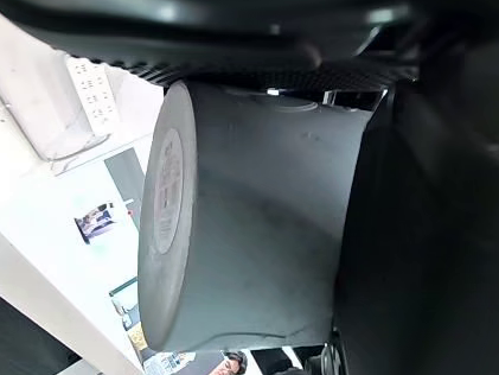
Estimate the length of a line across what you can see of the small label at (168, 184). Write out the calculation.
Physical span ≈ 2.8 cm
Endpoints: (165, 253), (172, 129)
Span in the image = √((172 - 165)² + (253 - 129)²) = 124 px
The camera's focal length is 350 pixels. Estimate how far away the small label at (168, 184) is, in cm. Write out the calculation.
Distance from the camera = focal length × physical span / span in the image = 350 × 2.8 / 124 = 7.9 cm
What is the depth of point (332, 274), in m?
0.070
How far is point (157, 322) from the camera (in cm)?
7.6
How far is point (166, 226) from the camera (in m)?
0.077
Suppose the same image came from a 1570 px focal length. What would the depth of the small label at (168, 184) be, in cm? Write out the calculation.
Distance from the camera = focal length × physical span / span in the image = 1570 × 2.8 / 124 = 35.5 cm
